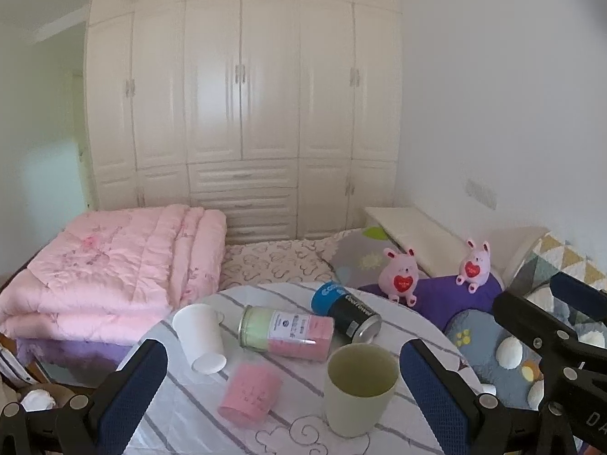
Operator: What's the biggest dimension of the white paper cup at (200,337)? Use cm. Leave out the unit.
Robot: 10.4
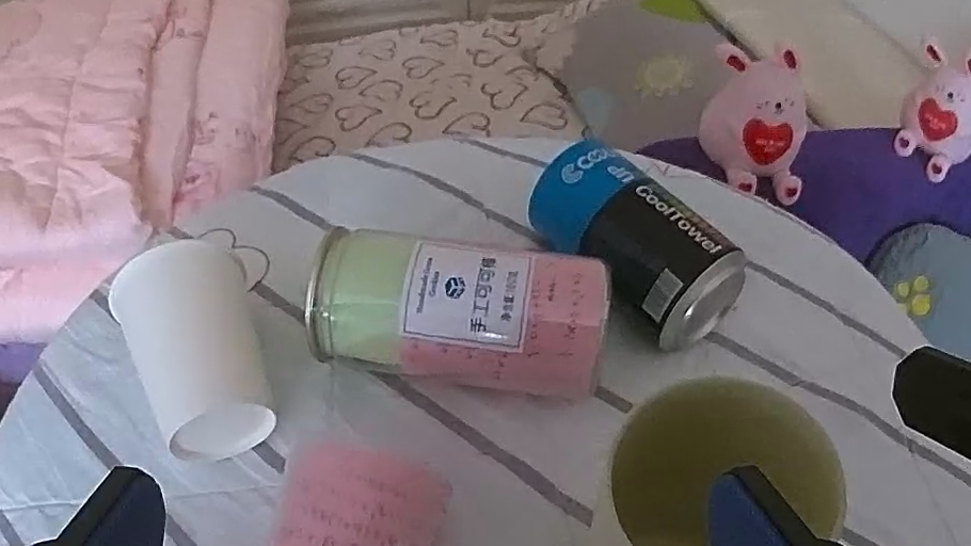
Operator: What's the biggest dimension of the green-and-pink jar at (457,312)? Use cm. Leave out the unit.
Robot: 13.1
